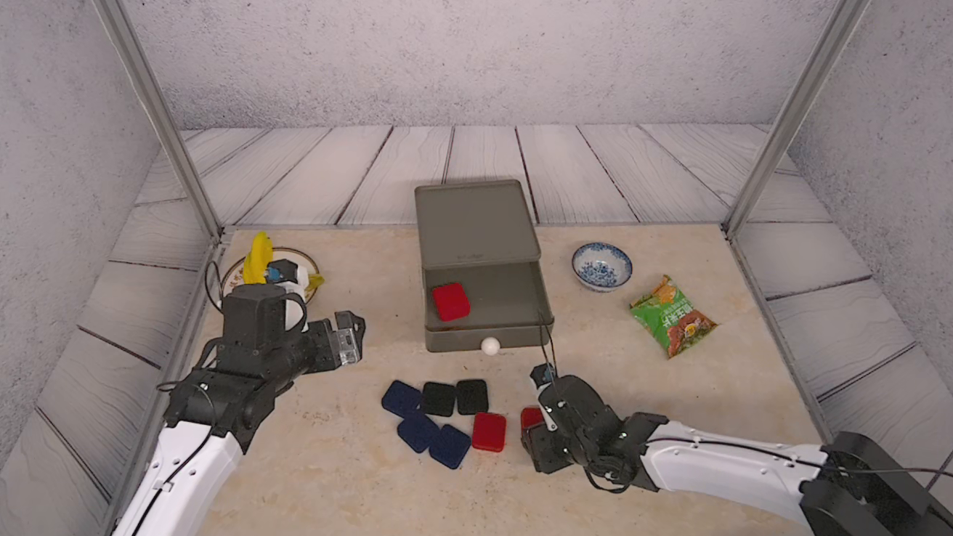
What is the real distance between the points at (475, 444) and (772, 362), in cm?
58.2
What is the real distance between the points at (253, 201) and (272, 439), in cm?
55.0
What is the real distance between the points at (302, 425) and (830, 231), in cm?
97.9
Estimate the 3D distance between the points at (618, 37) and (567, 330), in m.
0.54
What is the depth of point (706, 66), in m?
0.99
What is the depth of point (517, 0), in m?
0.91
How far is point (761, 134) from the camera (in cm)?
109.2
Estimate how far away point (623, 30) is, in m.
0.94
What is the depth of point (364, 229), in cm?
125.7
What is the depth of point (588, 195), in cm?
121.4
